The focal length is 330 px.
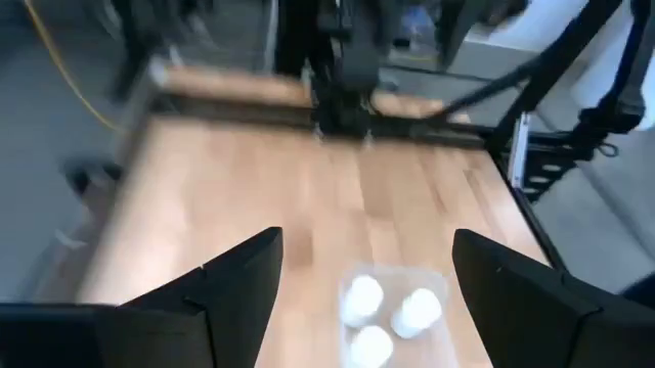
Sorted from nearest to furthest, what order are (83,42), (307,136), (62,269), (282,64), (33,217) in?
(62,269), (307,136), (282,64), (33,217), (83,42)

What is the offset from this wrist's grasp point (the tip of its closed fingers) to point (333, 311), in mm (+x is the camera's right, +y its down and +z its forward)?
(-7, 152, 347)

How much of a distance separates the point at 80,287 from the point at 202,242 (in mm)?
152

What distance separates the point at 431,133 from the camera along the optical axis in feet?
2.470

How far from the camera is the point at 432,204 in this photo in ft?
2.049

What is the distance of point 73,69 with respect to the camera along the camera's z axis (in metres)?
2.004

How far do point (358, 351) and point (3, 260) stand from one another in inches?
60.30

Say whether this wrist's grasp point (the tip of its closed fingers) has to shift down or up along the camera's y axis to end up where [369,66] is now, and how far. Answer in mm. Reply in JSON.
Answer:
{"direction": "up", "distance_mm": 232}

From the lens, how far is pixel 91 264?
1.407 ft

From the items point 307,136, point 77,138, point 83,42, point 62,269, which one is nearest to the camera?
point 62,269

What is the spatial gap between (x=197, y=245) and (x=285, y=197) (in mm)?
161

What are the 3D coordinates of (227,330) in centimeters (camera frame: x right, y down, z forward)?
(-2.1, 2.9, 6.6)

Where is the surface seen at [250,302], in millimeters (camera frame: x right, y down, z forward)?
(-19, 27, 78)

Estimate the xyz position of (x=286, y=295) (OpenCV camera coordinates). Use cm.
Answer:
(-6.2, 15.0, 45.8)

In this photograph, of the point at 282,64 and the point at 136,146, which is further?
the point at 282,64

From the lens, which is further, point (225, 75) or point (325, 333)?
point (225, 75)

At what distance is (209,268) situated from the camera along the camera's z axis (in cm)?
7.4

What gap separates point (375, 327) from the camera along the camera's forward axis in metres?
0.370

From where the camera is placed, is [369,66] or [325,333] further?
[369,66]

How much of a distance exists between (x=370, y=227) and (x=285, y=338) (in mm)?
228

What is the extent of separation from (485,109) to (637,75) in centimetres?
29.8

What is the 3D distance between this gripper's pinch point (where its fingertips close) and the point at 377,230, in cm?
45.9

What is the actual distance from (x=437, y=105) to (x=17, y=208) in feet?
5.590

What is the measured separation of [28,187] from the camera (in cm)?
144.9

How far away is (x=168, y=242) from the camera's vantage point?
1.571 feet

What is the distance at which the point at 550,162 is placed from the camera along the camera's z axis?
802 mm

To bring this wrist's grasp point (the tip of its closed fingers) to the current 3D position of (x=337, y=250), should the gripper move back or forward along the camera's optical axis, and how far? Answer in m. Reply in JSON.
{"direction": "forward", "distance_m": 0.411}
